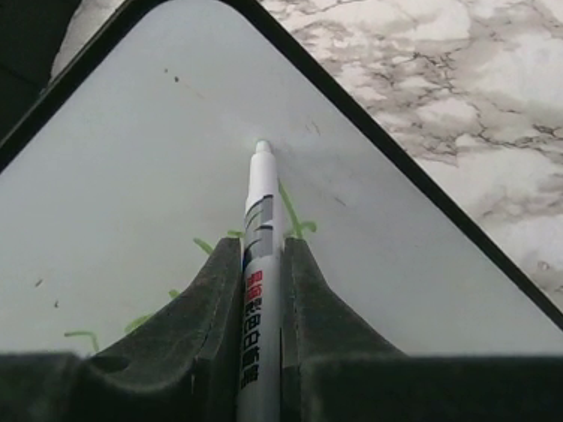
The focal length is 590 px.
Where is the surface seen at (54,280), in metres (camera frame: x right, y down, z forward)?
(-0.075, 0.023, 0.197)

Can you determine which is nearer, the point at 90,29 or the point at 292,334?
the point at 292,334

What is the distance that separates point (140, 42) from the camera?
0.161 m

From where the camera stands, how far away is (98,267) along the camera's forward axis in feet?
0.646

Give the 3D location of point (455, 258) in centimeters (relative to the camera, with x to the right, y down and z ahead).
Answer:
(6.5, 1.7, 22.0)

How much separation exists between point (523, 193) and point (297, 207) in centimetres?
24.5

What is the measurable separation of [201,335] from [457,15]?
42.4cm

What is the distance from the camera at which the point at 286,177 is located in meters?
0.190

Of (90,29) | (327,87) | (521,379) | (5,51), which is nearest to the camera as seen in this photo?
(521,379)

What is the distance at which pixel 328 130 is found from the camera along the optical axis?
184 mm

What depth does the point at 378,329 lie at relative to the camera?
0.761ft

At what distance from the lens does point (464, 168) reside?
1.342 feet

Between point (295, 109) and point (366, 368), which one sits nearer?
point (366, 368)

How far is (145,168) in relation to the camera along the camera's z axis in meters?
0.181

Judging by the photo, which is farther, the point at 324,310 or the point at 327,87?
the point at 327,87

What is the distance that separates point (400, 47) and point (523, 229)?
0.176 meters

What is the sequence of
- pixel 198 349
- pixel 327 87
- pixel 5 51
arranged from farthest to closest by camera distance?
pixel 5 51 > pixel 327 87 > pixel 198 349

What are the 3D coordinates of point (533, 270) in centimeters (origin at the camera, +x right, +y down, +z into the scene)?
(15.9, 3.7, 37.0)

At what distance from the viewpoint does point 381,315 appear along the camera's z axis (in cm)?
22.8

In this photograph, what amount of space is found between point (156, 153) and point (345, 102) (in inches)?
2.35

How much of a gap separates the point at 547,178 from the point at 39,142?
1.060 feet

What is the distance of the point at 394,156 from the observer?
192 millimetres

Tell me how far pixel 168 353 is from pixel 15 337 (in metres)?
0.153
